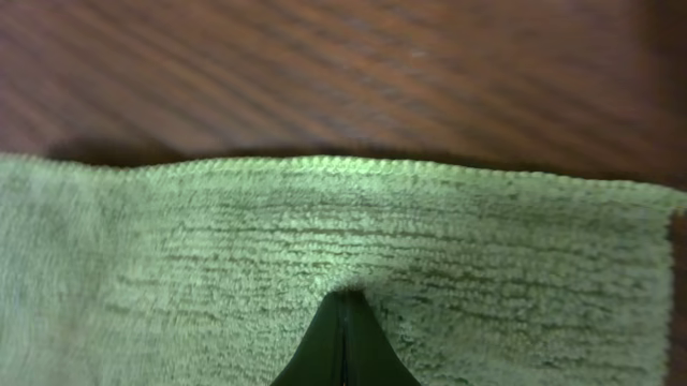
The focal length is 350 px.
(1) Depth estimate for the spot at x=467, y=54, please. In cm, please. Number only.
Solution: 8.4
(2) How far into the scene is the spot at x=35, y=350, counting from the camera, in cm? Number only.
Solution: 11.5
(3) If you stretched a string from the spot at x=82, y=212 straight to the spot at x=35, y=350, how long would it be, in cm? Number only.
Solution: 5.0
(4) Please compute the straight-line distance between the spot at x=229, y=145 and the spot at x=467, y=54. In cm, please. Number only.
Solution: 6.9
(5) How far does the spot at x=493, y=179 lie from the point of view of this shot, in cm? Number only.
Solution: 8.4
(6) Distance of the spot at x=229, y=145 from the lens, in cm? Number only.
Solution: 10.3
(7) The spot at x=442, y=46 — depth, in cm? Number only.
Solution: 8.5
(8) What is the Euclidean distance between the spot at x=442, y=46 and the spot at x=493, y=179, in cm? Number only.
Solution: 3.5
